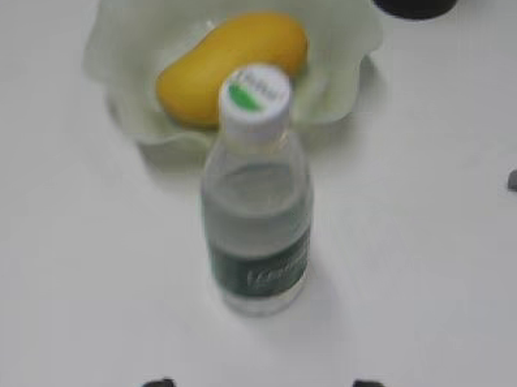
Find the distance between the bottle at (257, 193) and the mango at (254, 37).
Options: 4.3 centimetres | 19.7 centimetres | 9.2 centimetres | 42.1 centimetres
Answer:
19.7 centimetres
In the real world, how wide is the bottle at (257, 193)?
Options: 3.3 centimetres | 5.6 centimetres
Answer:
5.6 centimetres
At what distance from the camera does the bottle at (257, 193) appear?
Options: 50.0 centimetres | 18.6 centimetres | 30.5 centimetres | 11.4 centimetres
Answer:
30.5 centimetres
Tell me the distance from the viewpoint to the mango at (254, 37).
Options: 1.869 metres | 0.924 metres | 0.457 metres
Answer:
0.457 metres
